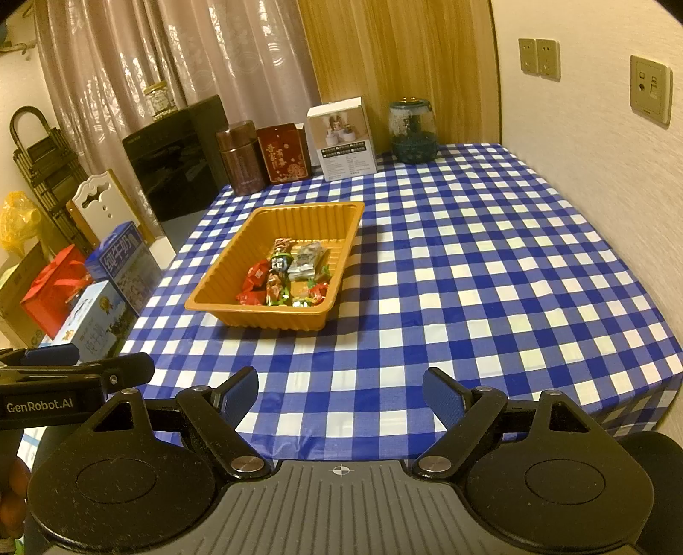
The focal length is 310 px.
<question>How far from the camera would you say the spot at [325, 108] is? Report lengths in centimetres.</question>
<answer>69.0 cm</answer>
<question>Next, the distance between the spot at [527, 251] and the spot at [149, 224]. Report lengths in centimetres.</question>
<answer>205.3 cm</answer>
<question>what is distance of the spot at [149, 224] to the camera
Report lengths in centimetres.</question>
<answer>176.0 cm</answer>
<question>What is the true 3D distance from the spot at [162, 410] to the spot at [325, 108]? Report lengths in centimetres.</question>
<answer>78.6 cm</answer>
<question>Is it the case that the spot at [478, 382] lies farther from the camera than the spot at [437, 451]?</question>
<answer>yep</answer>
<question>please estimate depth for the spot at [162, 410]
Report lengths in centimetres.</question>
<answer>7.8 cm</answer>
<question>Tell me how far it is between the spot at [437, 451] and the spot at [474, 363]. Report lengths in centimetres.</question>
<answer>30.5 cm</answer>
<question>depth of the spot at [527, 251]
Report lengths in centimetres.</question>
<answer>44.6 cm</answer>
